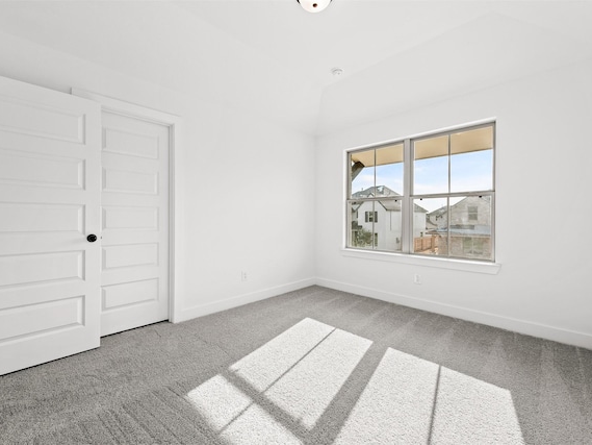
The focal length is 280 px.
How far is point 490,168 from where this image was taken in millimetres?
3240

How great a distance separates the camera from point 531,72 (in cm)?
282

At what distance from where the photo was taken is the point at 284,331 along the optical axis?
2882mm

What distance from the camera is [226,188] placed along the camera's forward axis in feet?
11.6

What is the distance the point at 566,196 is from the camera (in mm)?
2689

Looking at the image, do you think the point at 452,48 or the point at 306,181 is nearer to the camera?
the point at 452,48

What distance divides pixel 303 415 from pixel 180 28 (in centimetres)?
320

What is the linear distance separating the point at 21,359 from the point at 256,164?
3002 mm

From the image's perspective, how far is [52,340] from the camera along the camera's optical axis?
7.21ft

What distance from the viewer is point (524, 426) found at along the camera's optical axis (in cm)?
163

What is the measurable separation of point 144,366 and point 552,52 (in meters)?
4.38

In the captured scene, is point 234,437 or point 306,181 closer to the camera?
point 234,437

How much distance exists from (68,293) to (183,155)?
1.68m

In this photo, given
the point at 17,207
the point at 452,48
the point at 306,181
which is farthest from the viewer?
the point at 306,181

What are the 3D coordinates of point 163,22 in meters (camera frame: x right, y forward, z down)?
(-1.15, 2.42, -1.73)

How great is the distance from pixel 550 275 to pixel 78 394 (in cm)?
400

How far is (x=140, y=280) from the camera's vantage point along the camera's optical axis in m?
2.90

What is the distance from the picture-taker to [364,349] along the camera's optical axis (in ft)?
8.30

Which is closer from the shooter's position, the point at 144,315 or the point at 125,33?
the point at 125,33

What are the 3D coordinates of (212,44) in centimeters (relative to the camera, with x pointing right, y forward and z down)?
(-82, 275, -175)

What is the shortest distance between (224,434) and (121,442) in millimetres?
524

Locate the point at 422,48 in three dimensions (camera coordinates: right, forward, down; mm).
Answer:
(1288, 2938, -1772)

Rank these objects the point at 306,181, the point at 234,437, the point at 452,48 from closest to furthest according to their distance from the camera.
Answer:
1. the point at 234,437
2. the point at 452,48
3. the point at 306,181
